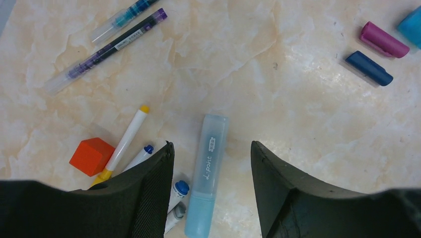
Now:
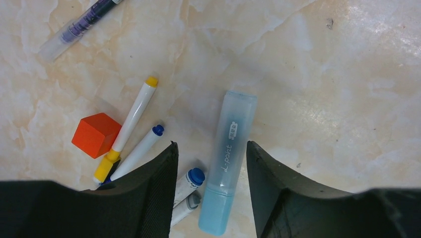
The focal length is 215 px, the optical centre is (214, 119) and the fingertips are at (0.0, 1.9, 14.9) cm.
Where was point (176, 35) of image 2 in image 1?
[165, 74]
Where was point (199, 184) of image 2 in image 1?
[185, 194]
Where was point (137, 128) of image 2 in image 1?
[130, 148]
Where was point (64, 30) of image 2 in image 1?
[71, 69]
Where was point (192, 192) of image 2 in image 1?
[178, 202]
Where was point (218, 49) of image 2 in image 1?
[197, 83]
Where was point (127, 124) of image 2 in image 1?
[122, 144]
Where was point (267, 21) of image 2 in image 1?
[233, 63]
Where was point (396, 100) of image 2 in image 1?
[325, 117]
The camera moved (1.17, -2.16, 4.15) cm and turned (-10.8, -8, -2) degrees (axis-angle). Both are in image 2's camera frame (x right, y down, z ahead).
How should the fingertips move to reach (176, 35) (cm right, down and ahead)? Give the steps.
Same point in image 1: (165, 74)
Lens distortion: small
Without the rotation = (165, 74) rotated by (10.8, 8, 2) degrees = (196, 30)
Parallax in x = 196 - 176 = 20 px
Pixels from centre = 196 - 214 = -18 px
Depth = (focal length * move right - pixels from centre * move ahead) / parallax = (215 * 1.17 - (-18) * 4.15) / 20 = (251.55 - (-74.7)) / 20 = 326.25 / 20 = 16.3 cm
Right of the camera = (x - centre x) * depth / focal length = (176 - 214) * 16.3 / 215 = -2.9 cm
Down from the camera = (y - centre y) * depth / focal length = (35 - 119) * 16.3 / 215 = -6.4 cm
Offset = (right, down, depth) - fingertips = (-2.9, -6.4, 16.3) - (0.0, 1.9, 14.9) = (-2.9, -8.3, 1.4) cm
If I closed now, would that point be between the fingertips? no
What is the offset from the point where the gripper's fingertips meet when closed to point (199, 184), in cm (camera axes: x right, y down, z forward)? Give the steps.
Same point in image 1: (185, 194)
Lens distortion: small
Without the rotation = (185, 194) rotated by (10.8, 8, 2) degrees = (214, 150)
Parallax in y = 150 - 184 = -34 px
Pixels from centre = 150 - 119 = 31 px
Depth = (focal length * move down - pixels from centre * move ahead) / parallax = (215 * (-2.16) - 31 * 4.15) / (-34) = (-464.4 - 128.65) / (-34) = -593.05 / (-34) = 17.4 cm
Right of the camera = (x - centre x) * depth / focal length = (199 - 214) * 17.4 / 215 = -1.2 cm
Down from the camera = (y - centre y) * depth / focal length = (184 - 119) * 17.4 / 215 = 5.3 cm
Offset = (right, down, depth) - fingertips = (-1.2, 5.3, 17.4) - (0.0, 1.9, 14.9) = (-1.2, 3.4, 2.5) cm
If I closed now, would that point be between the fingertips? no
